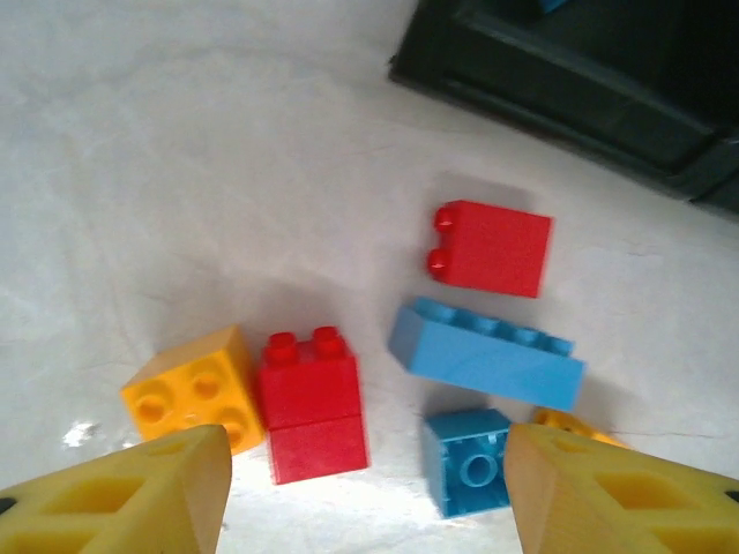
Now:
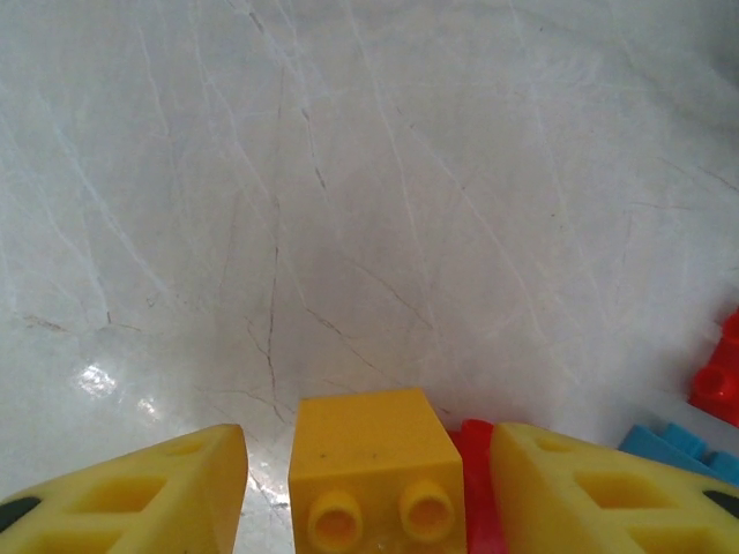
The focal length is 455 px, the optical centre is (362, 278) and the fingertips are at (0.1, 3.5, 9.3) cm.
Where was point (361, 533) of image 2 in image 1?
[171, 411]
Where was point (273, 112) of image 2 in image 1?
[67, 165]
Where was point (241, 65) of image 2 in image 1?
[33, 138]
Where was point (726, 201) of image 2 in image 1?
[410, 134]
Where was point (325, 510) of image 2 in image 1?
[142, 402]
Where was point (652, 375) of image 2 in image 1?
[400, 268]
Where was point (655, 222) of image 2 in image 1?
[366, 163]
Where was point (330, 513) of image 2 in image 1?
[147, 403]
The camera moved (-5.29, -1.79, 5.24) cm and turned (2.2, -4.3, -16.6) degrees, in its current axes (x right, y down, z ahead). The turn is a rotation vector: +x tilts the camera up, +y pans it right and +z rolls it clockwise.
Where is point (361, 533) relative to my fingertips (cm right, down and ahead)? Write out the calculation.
Same point in image 1: (171, 411)
Lens distortion: small
Corrected for the turn = (171, 411) rotated by (-2.2, 4.3, 16.6) degrees = (177, 371)
Disparity in x = 177 - 361 = -184 px
Pixels from centre = 177 - 362 = -185 px
Depth = (focal length * move right - pixels from centre * move ahead) / disparity = (455 * (-5.29) - (-185) * 5.24) / (-184) = (-2406.95 - (-969.4)) / (-184) = -1437.55 / (-184) = 7.8 cm
Right of the camera = (x - centre x) * depth / focal length = (361 - 362) * 7.8 / 455 = 0.0 cm
Down from the camera = (y - centre y) * depth / focal length = (533 - 278) * 7.8 / 455 = 4.4 cm
Offset = (right, down, depth) - fingertips = (0.0, 4.4, 7.8) - (0.1, 3.5, 9.3) = (-0.1, 0.9, -1.5) cm
Is that point where the fingertips would close? yes
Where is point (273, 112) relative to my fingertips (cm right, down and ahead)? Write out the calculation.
Same point in image 1: (67, 165)
Lens distortion: small
Corrected for the turn = (67, 165) rotated by (-2.2, 4.3, 16.6) degrees = (155, 117)
Disparity in x = 155 - 273 = -118 px
Pixels from centre = 155 - 362 = -207 px
Depth = (focal length * move right - pixels from centre * move ahead) / disparity = (455 * (-5.29) - (-207) * 5.24) / (-118) = (-2406.95 - (-1084.68)) / (-118) = -1322.27 / (-118) = 11.2 cm
Right of the camera = (x - centre x) * depth / focal length = (273 - 362) * 11.2 / 455 = -2.2 cm
Down from the camera = (y - centre y) * depth / focal length = (112 - 278) * 11.2 / 455 = -4.1 cm
Offset = (right, down, depth) - fingertips = (-2.2, -4.1, 11.2) - (0.1, 3.5, 9.3) = (-2.3, -7.6, 1.9) cm
Is that point where the fingertips would close? no
